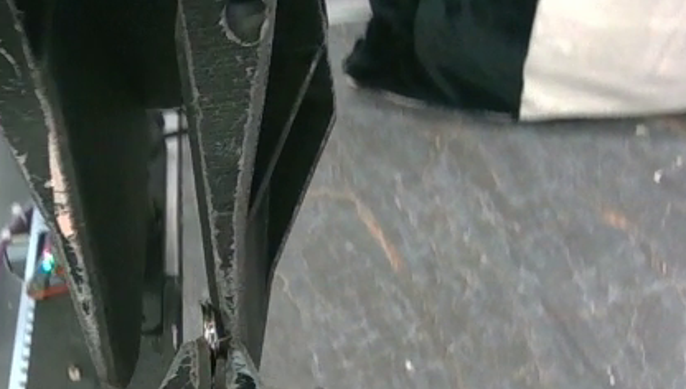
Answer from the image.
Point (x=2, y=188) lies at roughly 60 cm from the camera.
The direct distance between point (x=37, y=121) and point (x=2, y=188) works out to 52 cm.
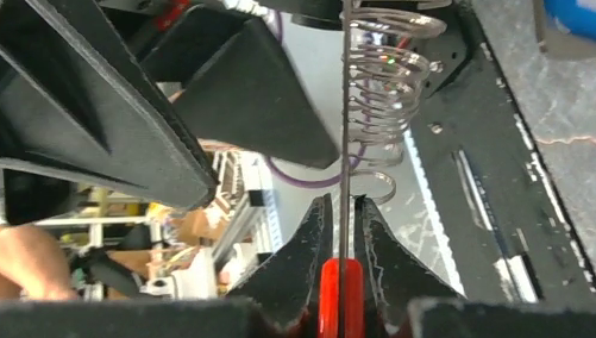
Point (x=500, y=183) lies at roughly 37 cm from the camera.
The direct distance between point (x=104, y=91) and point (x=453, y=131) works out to 32 cm.
